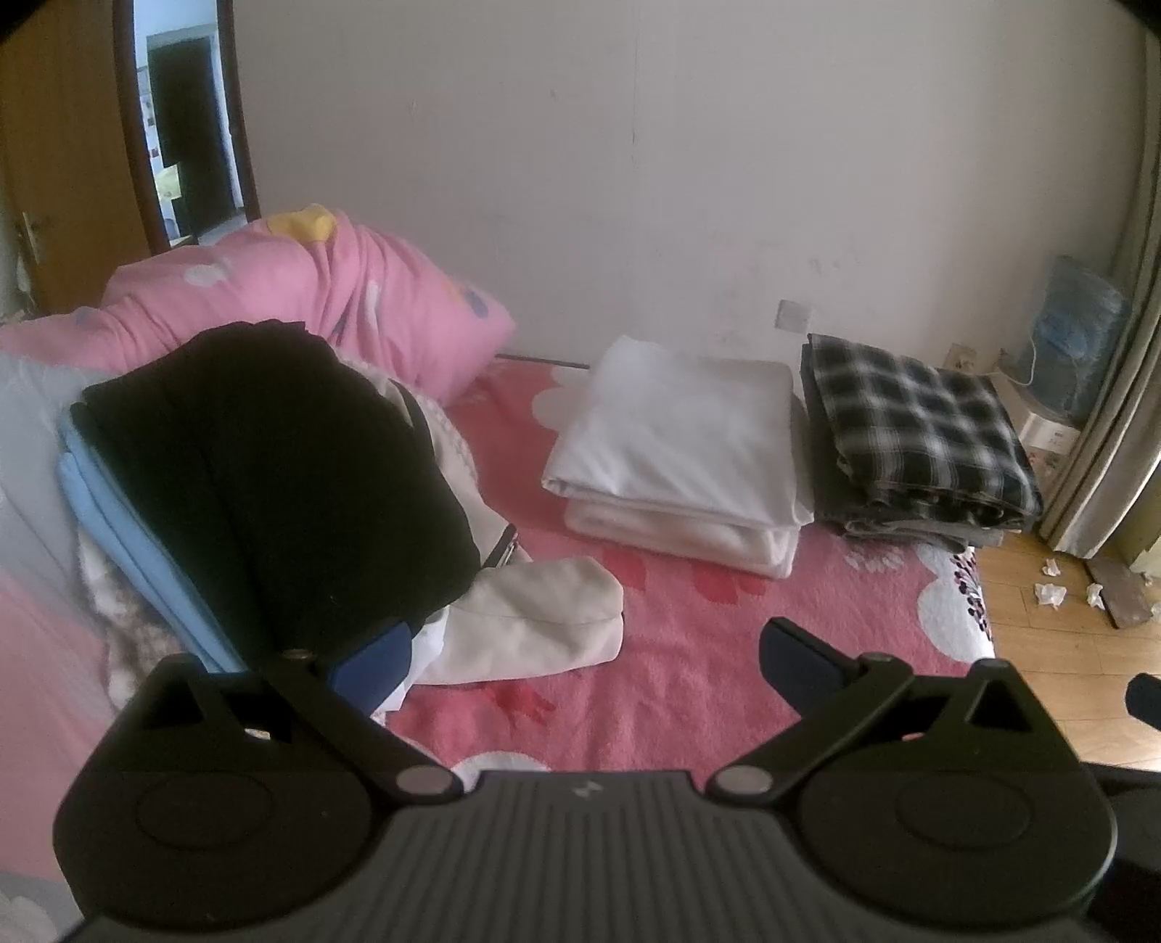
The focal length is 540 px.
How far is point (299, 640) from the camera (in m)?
0.29
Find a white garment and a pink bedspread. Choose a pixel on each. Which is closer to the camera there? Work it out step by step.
White garment: at (679, 453), depth ≈ 52.1 cm
Pink bedspread: at (683, 698), depth ≈ 40.8 cm
Depths: 40.8 < 52.1
Answer: pink bedspread
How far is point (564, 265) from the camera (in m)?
1.50
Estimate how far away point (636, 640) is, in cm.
44.9
